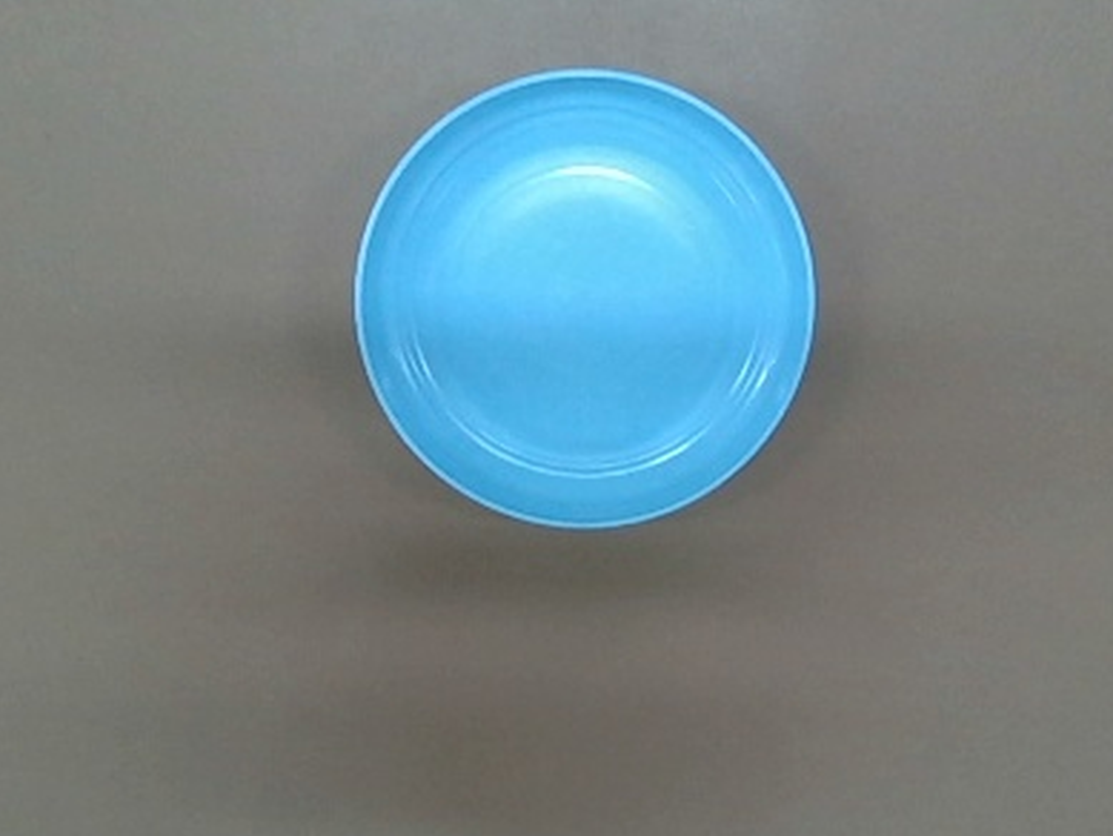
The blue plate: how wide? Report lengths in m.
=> 0.197 m
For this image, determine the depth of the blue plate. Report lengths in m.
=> 0.491 m
